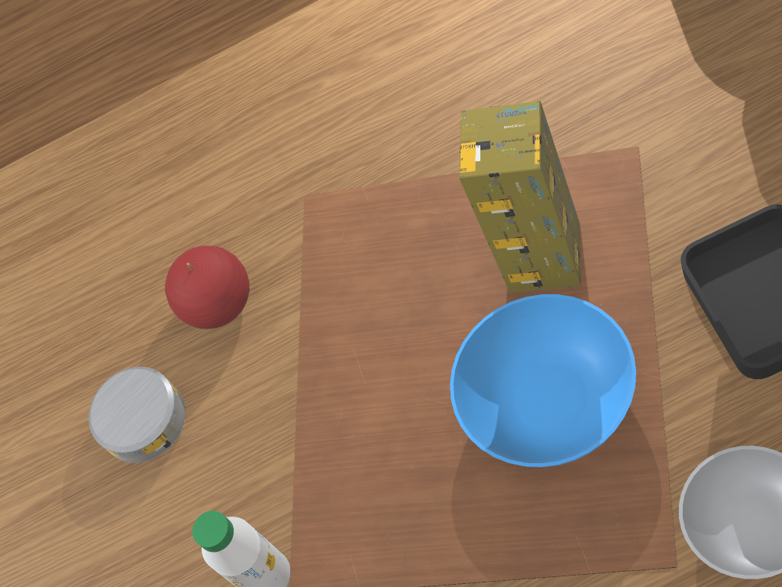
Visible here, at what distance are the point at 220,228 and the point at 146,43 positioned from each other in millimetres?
1257

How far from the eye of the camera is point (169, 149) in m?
1.485

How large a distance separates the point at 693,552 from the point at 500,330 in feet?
0.840

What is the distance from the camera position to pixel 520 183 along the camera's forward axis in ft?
3.708

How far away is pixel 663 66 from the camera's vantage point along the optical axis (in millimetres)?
1364

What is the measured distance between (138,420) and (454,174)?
1.235 feet

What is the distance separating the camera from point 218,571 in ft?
3.796

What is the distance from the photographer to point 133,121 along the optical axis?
151.6 centimetres

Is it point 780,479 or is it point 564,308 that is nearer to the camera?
point 780,479

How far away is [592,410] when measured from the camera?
3.991 feet

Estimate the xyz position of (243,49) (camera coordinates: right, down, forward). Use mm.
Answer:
(-157, -259, 1520)

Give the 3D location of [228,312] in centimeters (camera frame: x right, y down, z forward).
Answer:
(-15.0, 1.7, 132.5)

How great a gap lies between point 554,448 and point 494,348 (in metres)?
0.104

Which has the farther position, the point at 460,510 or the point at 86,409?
the point at 86,409

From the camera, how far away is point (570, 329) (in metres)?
1.241

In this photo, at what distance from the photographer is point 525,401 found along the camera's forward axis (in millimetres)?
1238

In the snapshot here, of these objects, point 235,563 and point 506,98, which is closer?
point 235,563
